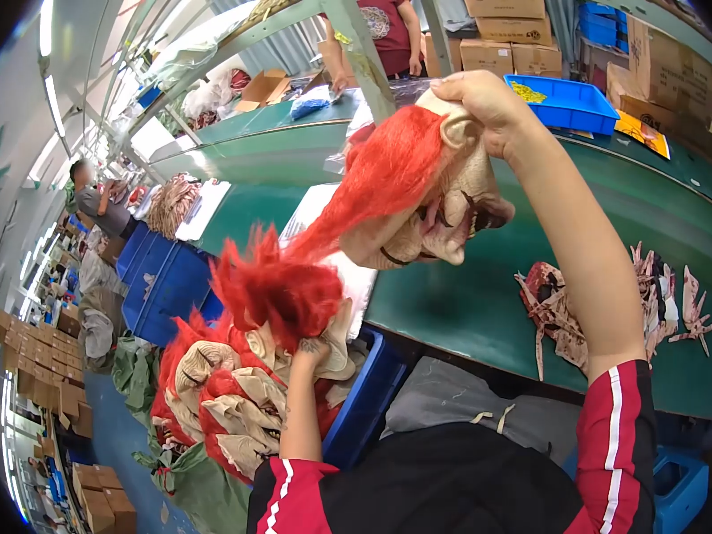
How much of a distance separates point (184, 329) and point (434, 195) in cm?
72.8

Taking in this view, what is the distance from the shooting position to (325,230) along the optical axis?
12.33 inches

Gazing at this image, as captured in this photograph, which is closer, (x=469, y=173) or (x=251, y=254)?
(x=469, y=173)

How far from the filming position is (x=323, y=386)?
2.150ft

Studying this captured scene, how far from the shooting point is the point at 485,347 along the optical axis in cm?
47.4

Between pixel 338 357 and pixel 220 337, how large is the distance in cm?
33.3

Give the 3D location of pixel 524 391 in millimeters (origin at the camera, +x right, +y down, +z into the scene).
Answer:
(409, 303, 525)

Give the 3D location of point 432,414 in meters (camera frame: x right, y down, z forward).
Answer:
(0.154, 0.302, 0.487)

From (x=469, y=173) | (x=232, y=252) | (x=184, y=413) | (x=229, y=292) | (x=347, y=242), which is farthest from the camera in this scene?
(x=184, y=413)

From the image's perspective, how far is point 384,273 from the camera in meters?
0.646

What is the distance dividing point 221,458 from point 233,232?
30.19 inches

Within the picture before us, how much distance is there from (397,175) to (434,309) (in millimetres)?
384

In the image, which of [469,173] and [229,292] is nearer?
[469,173]

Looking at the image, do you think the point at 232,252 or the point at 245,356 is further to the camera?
the point at 245,356

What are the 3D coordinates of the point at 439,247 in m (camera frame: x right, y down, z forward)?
(0.100, -0.024, 0.322)

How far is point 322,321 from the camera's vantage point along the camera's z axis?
1.771ft

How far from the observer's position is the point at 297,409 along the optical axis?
473mm

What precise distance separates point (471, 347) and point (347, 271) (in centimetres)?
32.8

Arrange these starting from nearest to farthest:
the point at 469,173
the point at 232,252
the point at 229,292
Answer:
the point at 469,173
the point at 229,292
the point at 232,252

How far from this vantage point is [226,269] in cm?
46.3

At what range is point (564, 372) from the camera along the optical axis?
37.9 centimetres

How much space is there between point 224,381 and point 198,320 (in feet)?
0.933

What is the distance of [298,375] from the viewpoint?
1.679 feet
